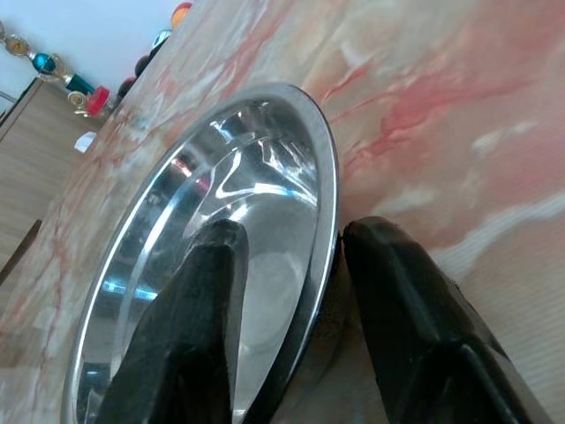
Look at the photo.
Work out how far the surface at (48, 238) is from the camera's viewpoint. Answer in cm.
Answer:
around 58.3cm
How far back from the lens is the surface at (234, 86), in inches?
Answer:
around 12.0in
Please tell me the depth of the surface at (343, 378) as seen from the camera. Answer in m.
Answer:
around 0.097m
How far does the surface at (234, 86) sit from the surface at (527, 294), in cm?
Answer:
around 27.1cm
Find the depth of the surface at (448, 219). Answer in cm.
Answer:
around 10.9cm
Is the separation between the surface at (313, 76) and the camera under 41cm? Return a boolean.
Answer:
true
